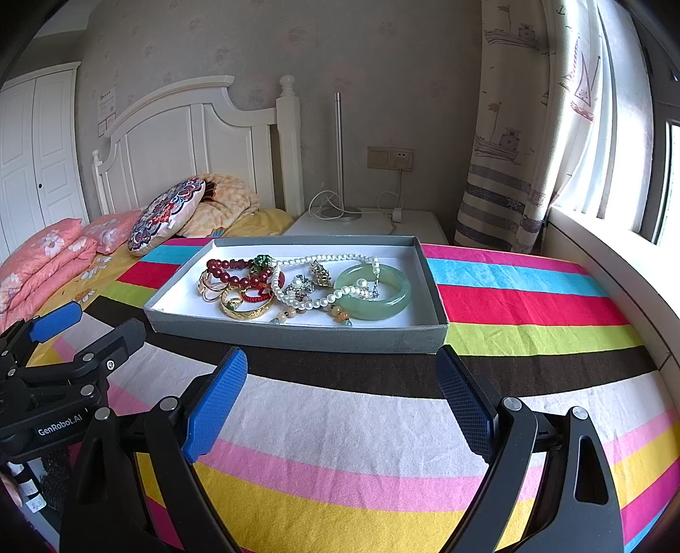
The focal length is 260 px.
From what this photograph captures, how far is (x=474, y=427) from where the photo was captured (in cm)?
6.4

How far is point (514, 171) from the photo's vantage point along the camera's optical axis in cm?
54.7

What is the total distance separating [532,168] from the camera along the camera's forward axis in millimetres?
494

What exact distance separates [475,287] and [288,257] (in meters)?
0.245

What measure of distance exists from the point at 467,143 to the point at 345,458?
3.441ft

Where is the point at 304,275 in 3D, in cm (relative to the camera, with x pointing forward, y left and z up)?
(31.6, 4.6, 0.7)

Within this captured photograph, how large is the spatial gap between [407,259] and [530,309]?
16.8 centimetres

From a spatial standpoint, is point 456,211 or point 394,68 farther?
point 456,211

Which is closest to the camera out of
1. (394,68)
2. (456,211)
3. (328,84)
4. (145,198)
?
(394,68)

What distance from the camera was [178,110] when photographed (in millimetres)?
859

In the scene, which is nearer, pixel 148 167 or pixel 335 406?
pixel 335 406

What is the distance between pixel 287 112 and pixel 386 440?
1.032 m

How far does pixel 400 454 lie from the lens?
0.445 ft

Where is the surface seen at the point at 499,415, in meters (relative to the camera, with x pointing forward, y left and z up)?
(0.062, -0.048, -0.041)

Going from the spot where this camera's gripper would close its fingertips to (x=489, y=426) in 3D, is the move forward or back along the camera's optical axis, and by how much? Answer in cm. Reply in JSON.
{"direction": "back", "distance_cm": 7.1}

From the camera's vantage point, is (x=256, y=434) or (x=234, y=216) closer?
(x=256, y=434)

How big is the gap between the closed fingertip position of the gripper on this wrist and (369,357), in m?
0.086

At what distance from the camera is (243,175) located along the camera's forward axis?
1.005 meters

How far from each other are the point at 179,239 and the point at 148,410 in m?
0.397

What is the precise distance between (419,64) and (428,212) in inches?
23.85

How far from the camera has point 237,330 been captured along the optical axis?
0.207 metres

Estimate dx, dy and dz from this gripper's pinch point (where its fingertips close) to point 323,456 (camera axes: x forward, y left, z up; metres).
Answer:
(0.008, 0.013, -0.073)

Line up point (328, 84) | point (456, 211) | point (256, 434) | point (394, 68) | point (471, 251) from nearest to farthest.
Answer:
1. point (256, 434)
2. point (471, 251)
3. point (394, 68)
4. point (328, 84)
5. point (456, 211)

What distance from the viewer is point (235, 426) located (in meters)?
0.153

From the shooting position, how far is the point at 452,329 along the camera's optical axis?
230mm

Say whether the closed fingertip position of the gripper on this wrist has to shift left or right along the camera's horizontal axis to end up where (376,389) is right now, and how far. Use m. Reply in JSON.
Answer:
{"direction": "right", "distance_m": 0.024}

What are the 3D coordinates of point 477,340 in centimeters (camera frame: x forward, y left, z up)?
(21.5, -12.5, -5.5)
